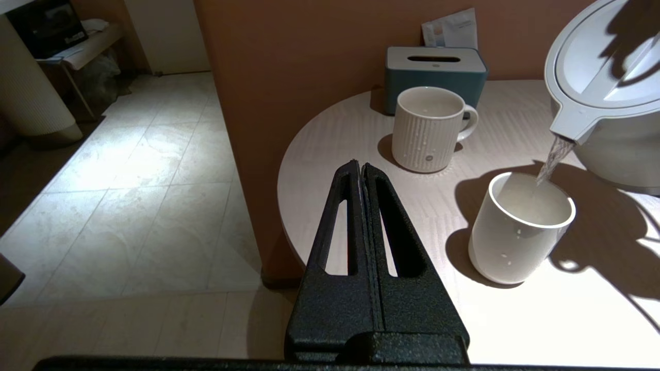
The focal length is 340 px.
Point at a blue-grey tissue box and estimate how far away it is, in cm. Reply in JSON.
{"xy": [436, 64], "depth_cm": 56.2}
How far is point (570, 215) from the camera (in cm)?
29.3
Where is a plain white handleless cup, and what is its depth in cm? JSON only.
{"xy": [521, 226], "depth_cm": 28.6}
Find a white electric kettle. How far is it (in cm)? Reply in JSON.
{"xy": [608, 97], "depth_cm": 26.1}
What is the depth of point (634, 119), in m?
0.24
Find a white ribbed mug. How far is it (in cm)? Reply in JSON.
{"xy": [427, 128], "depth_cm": 43.8}
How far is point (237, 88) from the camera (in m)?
0.69
